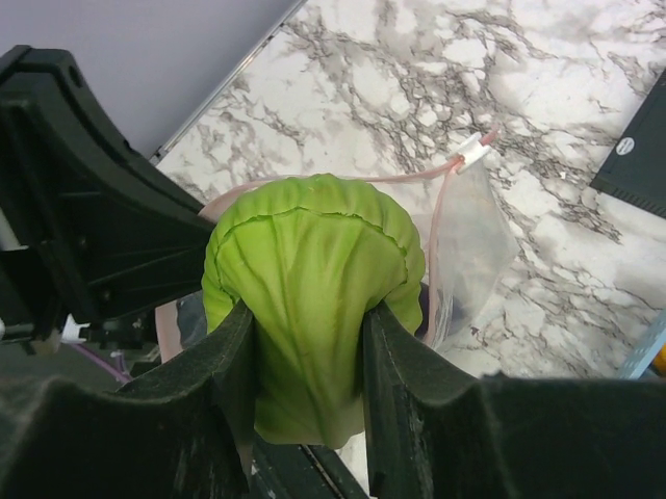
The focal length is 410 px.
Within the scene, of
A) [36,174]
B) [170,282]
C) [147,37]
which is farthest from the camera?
[147,37]

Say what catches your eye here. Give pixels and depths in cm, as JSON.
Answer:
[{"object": "round green cabbage", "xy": [313, 282], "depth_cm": 11.6}]

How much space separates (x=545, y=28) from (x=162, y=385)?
1.912 ft

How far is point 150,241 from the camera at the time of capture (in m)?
0.171

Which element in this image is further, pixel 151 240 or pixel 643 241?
pixel 643 241

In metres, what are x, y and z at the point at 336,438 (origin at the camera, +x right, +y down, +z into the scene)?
(0.000, 0.057, 0.125)

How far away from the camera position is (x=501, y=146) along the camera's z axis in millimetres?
475

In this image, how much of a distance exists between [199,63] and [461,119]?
42.2 cm

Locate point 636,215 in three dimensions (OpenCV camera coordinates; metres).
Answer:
(0.307, -0.038, 0.412)

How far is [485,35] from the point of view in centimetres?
51.2

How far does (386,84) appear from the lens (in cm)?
54.5

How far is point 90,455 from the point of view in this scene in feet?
0.140

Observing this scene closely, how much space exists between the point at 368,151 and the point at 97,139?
41.1 cm

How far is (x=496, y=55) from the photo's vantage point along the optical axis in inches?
19.72

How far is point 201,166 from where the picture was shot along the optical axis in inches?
24.61

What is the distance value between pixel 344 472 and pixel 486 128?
432 mm

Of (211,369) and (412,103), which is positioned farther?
(412,103)

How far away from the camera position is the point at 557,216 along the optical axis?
0.437 m
